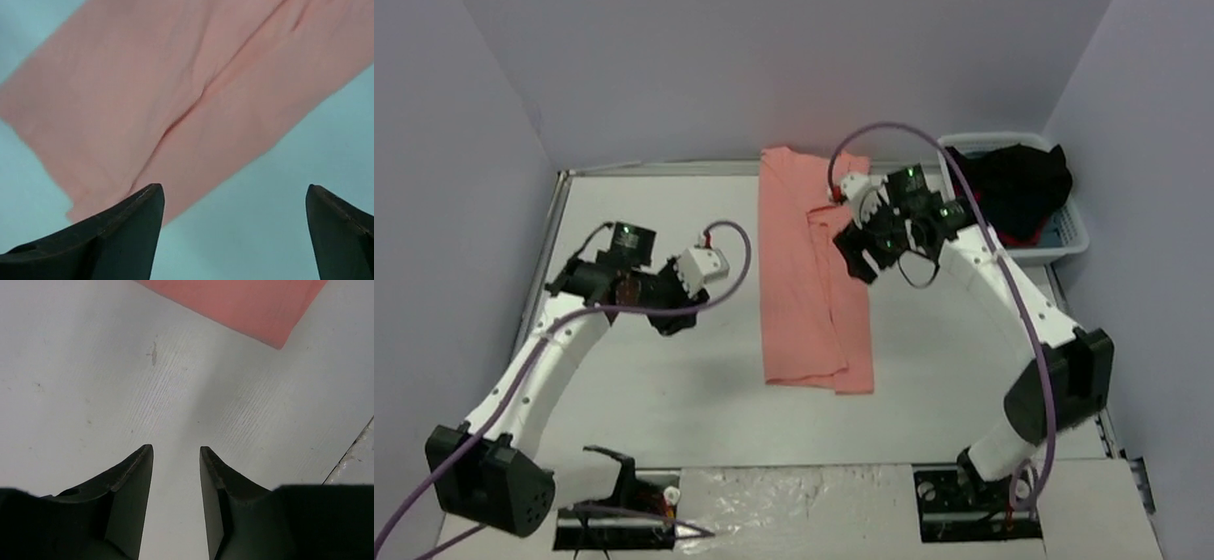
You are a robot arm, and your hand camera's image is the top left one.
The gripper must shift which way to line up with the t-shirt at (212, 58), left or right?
left
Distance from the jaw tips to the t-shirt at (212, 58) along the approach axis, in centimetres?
19.6 cm
